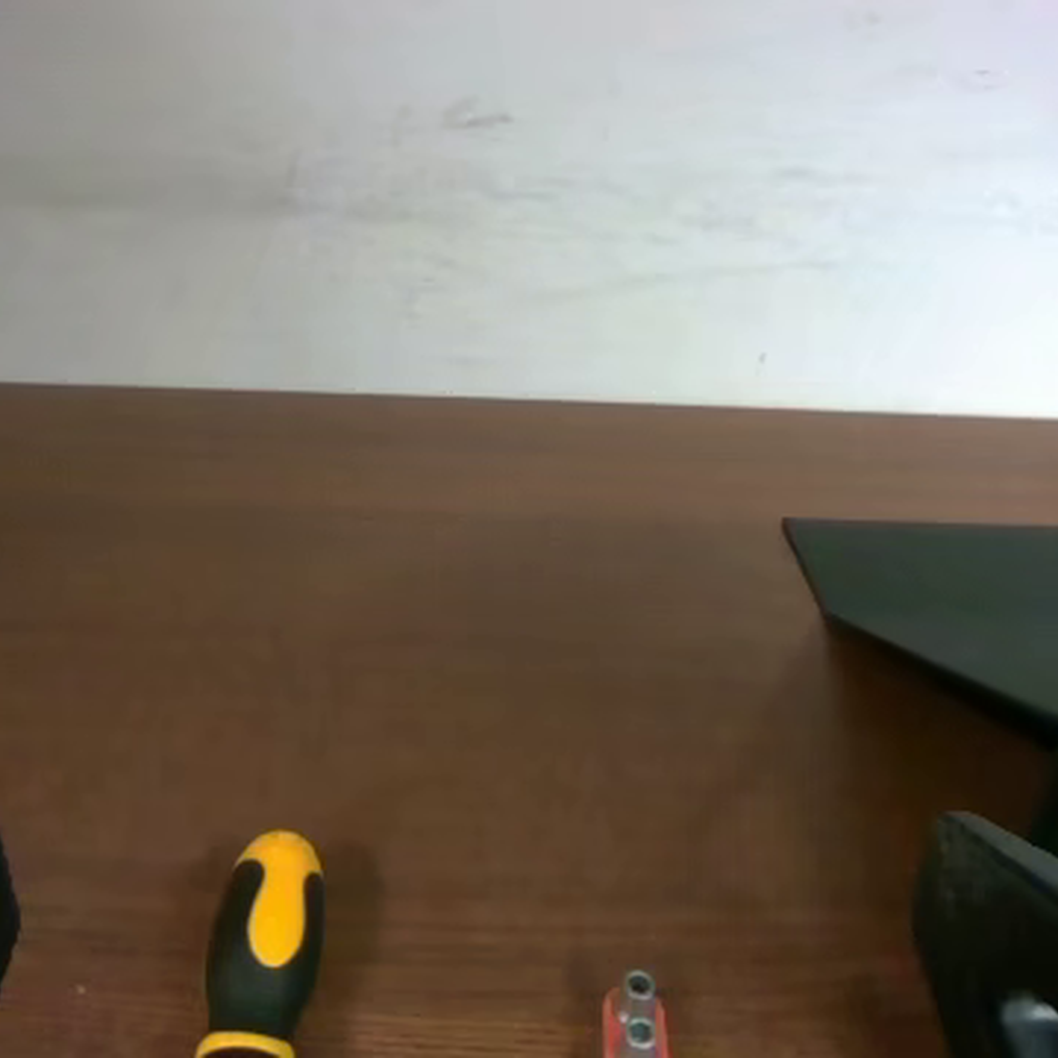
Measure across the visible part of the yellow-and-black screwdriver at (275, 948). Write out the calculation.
Physical size ≈ 2.7 cm
Edges: (213, 940), (318, 955)
Apparent size = √((318 − 213)² + (955 − 940)²) = 106 px
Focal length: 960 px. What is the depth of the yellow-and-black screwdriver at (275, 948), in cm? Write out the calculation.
Depth = focal length × physical size ÷ apparent size = 960 × 2.7 ÷ 106 = 24.5 cm
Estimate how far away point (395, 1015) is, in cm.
26.1
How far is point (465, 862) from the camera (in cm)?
30.6
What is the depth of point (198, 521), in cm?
48.6
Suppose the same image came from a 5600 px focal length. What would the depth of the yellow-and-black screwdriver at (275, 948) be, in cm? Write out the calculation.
Depth = focal length × physical size ÷ apparent size = 5600 × 2.7 ÷ 106 = 142.6 cm
